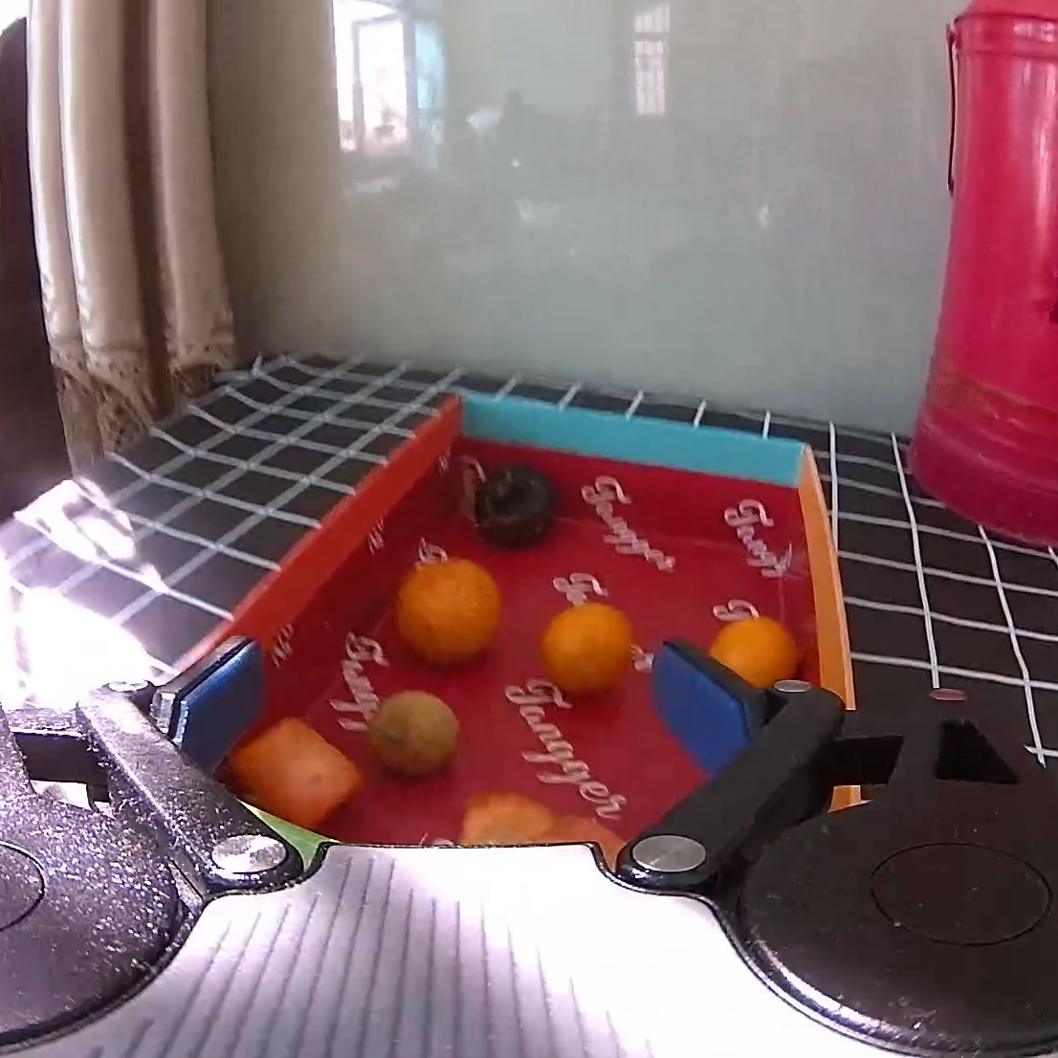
**Question:** Can the hand, opened 8 centimetres, get around the dark fruit near (514, 493)?
**Answer:** yes

**Question:** If I drew a straight line from the small brownish fruit near (413, 734) to the dark fruit near (514, 493), how long would it be? Roughly is fine. Say it as you would aloud.
**Answer:** fourteen centimetres

**Question:** Given the small brownish fruit near (413, 734) and the red box near (356, 518), return the one closer to the camera.
**Answer:** the small brownish fruit

